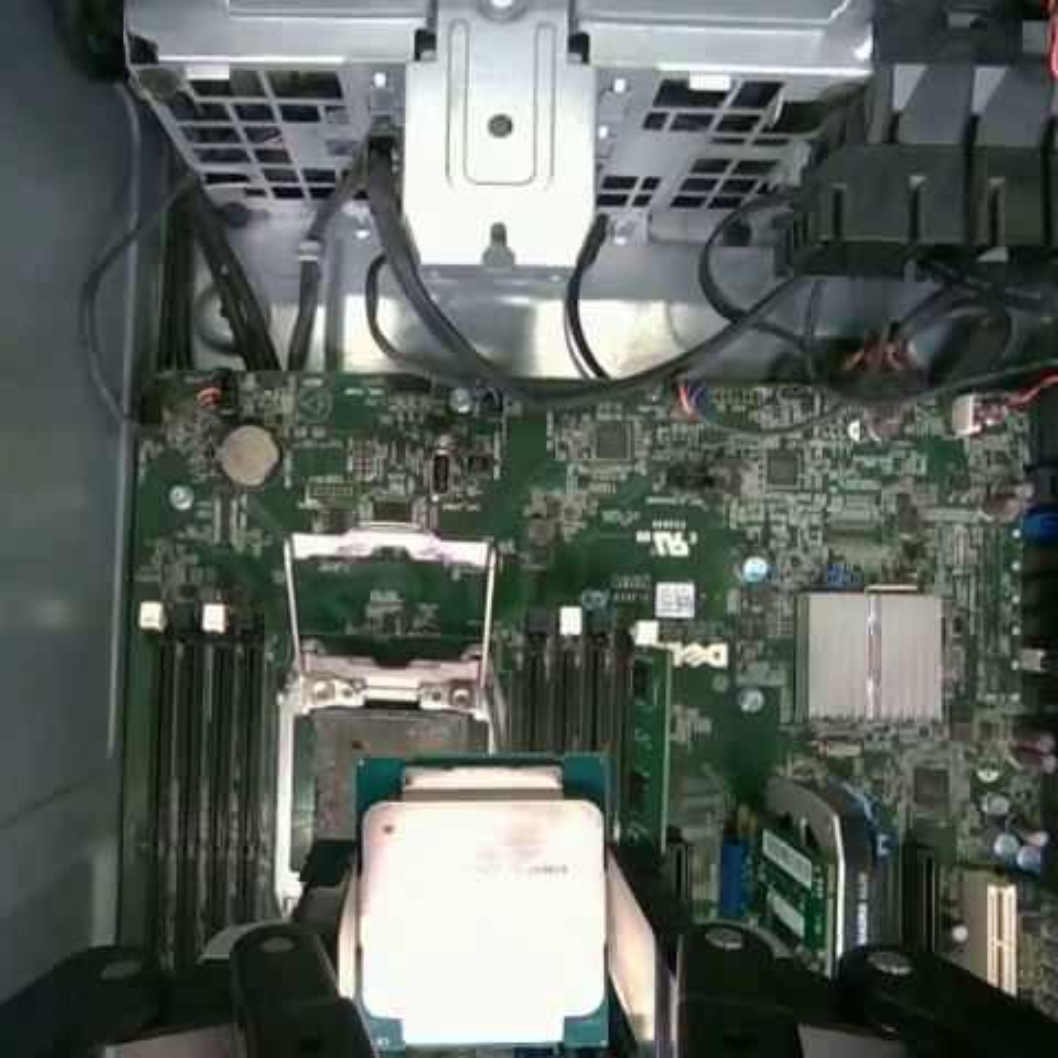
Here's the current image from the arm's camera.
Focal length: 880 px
How far should the jaws open to grab the silver heatsink at pixel (869, 649)? Use cm. No need to be exact. Answer in JSON.

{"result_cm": 5}

Give an estimate of the distance between the green motherboard at pixel (673, 549) and the silver heatsink at pixel (869, 649). Use cm. No need to be exact. Answer in JSON.

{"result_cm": 7}

